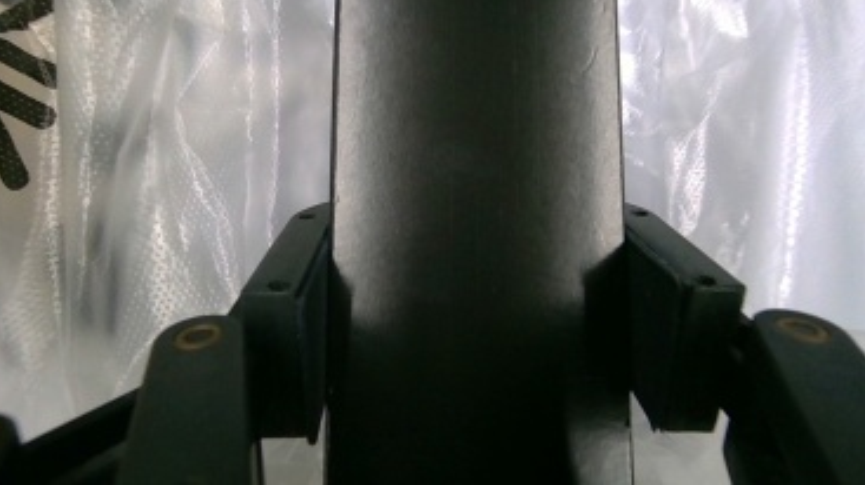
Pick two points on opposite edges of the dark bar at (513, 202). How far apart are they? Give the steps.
Real size ≈ 4.7 cm
Edge pixels: (333, 201), (620, 203)
Size in the image = √((620 - 333)² + (203 - 201)²) = 287 px
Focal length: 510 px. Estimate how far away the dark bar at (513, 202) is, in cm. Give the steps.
Distance = focal length · real size / size in the image = 510 · 4.7 / 287 = 8.4 cm
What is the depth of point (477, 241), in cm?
8.2
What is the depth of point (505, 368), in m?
0.080
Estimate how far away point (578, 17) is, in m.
0.087
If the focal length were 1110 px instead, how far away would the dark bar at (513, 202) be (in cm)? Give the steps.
Distance = focal length · real size / size in the image = 1110 · 4.7 / 287 = 18.2 cm
